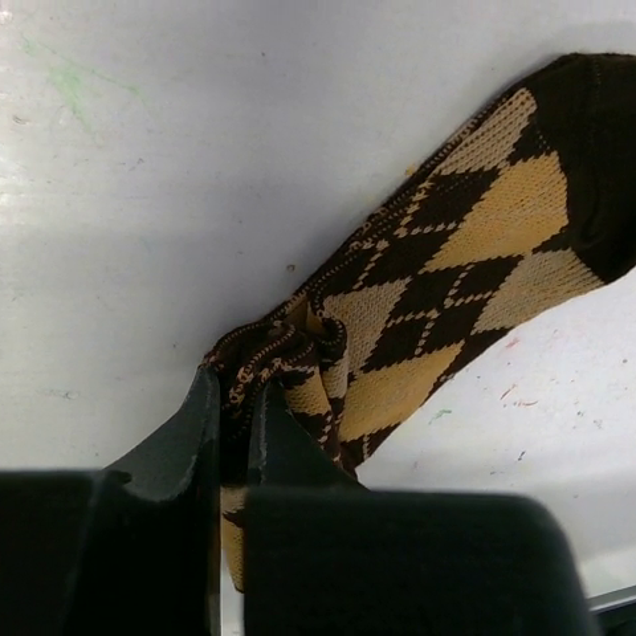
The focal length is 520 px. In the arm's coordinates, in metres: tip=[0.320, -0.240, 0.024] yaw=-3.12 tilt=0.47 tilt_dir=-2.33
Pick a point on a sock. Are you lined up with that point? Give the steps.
Sock: pixel (562, 184)
Going straight down, the gripper lands at: (231, 352)
Offset right in the picture: about 0.099 m
Offset up in the picture: about 0.048 m
Picture right, in the arm's axes = (cos(yaw), sin(yaw)) = (cos(-3.12), sin(-3.12)) = (-1.000, -0.022)
Picture up, in the arm's axes = (-sin(yaw), cos(yaw)) = (0.022, -1.000)
Move = offset right * picture right + offset up * picture up = 0.099 * (-1.000, -0.022) + 0.048 * (0.022, -1.000) = (-0.098, -0.050) m
Goal = tip + move = (0.320, -0.240) + (-0.098, -0.050) = (0.222, -0.290) m
Length of the move = sqrt((-0.098)^2 + (-0.050)^2) = 0.110 m
Lined up (within 0.02 m)? 0.110 >= 0.02, so no
